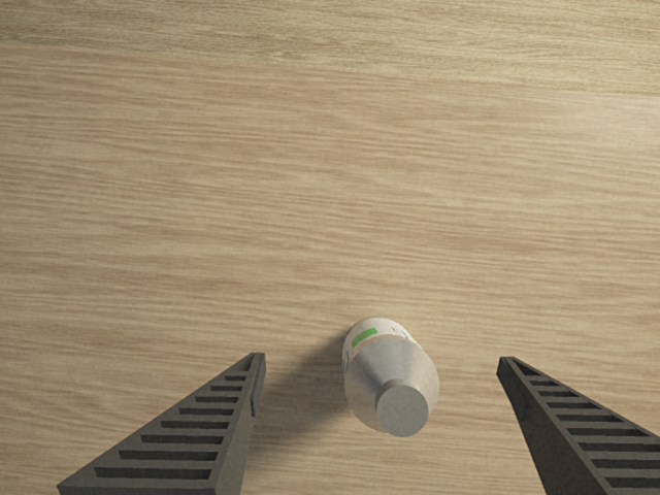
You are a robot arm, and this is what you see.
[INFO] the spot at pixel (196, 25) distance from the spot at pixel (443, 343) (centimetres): 137.8
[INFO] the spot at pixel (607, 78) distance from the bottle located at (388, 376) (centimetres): 150.9
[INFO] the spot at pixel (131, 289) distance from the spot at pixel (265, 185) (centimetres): 16.2
